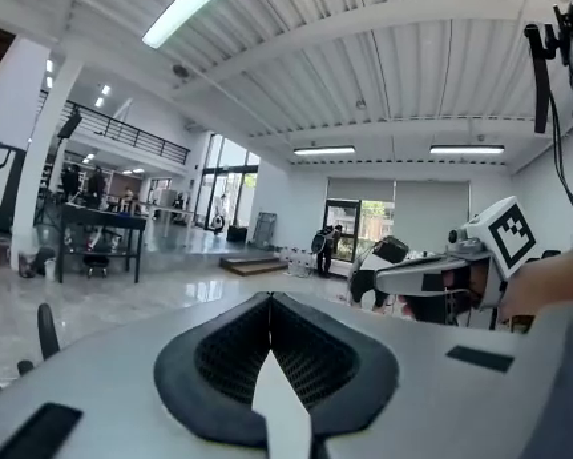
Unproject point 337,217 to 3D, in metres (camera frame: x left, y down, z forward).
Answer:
(-1.382, -0.310, 5.476)

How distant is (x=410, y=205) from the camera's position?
4.592 metres

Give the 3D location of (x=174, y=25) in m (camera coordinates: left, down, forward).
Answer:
(0.921, -1.671, 1.007)

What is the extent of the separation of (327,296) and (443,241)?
3.142m

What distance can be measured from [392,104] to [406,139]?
1198 mm

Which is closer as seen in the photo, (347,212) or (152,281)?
(152,281)

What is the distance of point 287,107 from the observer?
2822 mm

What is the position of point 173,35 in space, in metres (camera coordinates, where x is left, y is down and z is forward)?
(1.221, -2.084, 1.372)

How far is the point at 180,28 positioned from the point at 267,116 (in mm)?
2053

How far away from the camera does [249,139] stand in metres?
4.117

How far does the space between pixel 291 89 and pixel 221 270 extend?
11.420 ft

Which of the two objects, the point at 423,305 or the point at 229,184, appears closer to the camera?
the point at 423,305

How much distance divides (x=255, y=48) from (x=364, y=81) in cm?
134.8

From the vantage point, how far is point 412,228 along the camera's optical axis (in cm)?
457.9

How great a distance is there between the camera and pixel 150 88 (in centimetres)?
208.4

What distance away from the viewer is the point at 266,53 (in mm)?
1559

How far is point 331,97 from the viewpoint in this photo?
2.409 meters

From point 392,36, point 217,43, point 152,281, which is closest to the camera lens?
point 392,36

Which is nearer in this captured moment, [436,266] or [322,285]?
[436,266]

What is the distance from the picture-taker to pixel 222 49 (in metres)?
1.649

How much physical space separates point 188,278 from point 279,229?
3218 millimetres

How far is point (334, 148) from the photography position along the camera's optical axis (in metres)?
3.457

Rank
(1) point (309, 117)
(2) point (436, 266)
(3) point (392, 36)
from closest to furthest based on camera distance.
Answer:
(2) point (436, 266) → (3) point (392, 36) → (1) point (309, 117)
